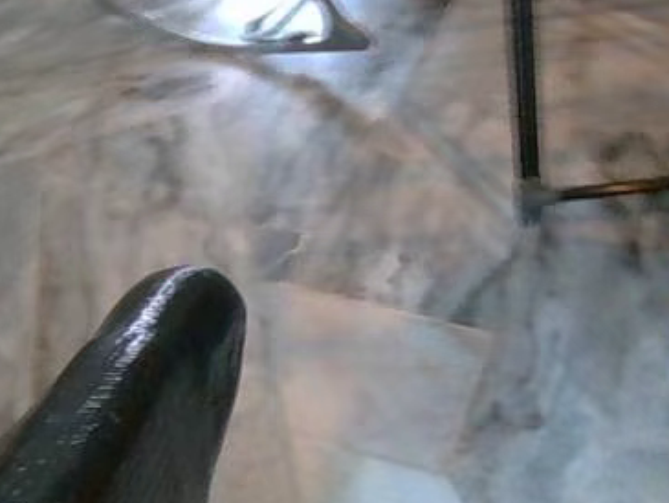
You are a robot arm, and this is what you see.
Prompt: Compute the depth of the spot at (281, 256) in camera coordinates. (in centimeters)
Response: 110.1

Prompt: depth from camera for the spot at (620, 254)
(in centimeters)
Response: 99.5

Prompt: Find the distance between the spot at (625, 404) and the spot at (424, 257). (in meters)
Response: 0.349

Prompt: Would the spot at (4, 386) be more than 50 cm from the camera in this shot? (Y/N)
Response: Y

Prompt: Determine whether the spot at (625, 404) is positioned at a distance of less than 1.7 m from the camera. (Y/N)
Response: Y

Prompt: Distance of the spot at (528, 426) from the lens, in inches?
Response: 33.5

